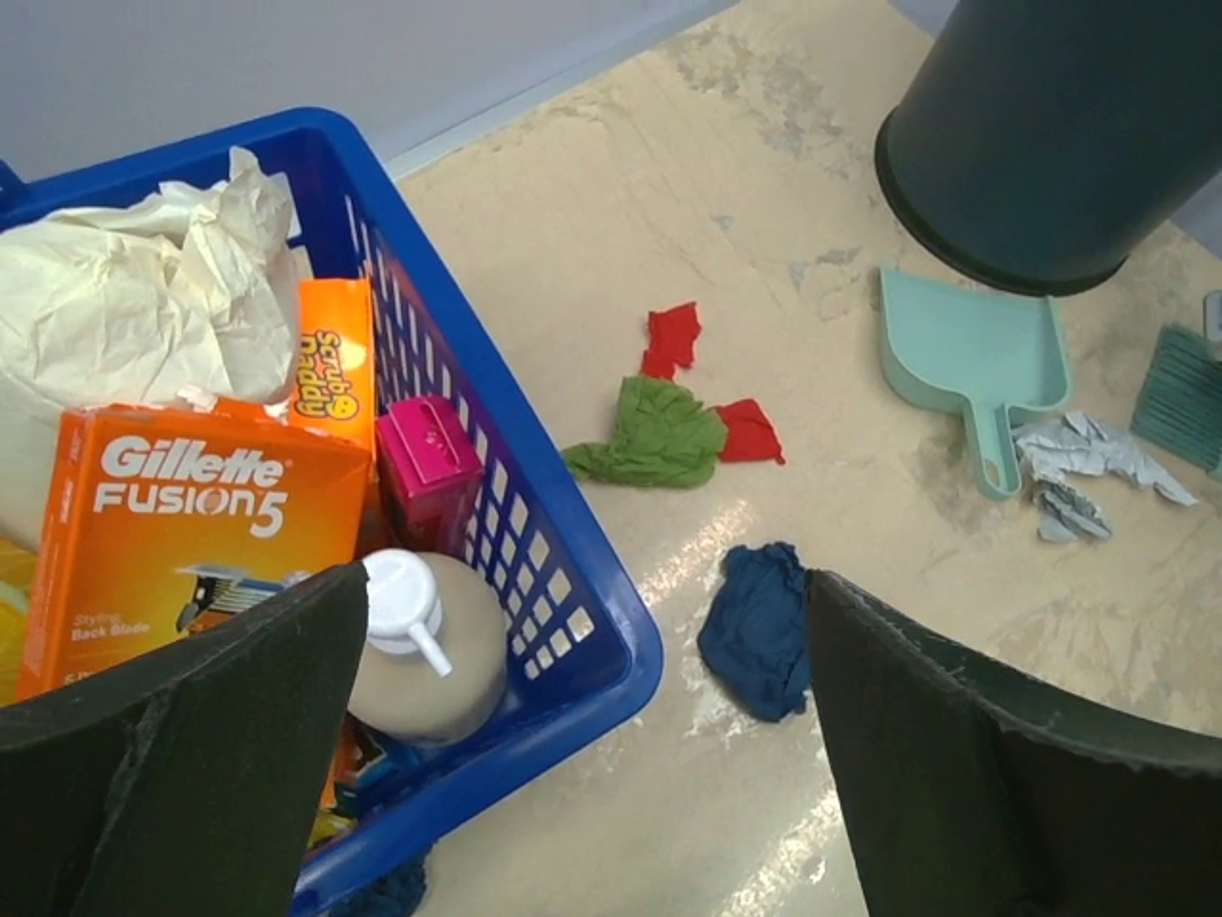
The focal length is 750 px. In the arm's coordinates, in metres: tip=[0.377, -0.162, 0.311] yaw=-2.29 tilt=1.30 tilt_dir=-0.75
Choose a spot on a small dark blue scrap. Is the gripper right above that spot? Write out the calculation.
Small dark blue scrap: pixel (753, 635)
Where the gripper would land: (551, 740)
Error right in the image ≈ 0.116 m
Error up in the image ≈ 0.058 m
Image right, in the arm's axes = (cos(yaw), sin(yaw)) = (cos(-2.29), sin(-2.29)) = (-0.659, -0.752)
Image up, in the arm's axes = (-sin(yaw), cos(yaw)) = (0.752, -0.659)
Move = error right * image right + error up * image up = 0.116 * (-0.659, -0.752) + 0.058 * (0.752, -0.659) = (-0.033, -0.125) m
Target = tip + move = (0.377, -0.162) + (-0.033, -0.125) = (0.344, -0.287) m
Distance to move = sqrt((-0.033)^2 + (-0.125)^2) = 0.129 m
Lined up (within 0.02 m)? 0.129 >= 0.02, so no
